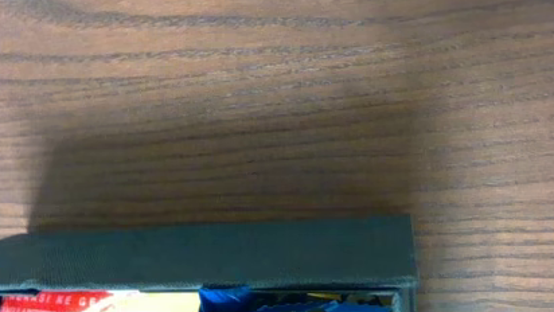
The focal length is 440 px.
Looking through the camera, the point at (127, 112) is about 21.3 cm away.
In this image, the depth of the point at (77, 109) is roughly 22.0 cm.
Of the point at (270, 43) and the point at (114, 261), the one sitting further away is the point at (270, 43).
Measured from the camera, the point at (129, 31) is 20.8 cm away.
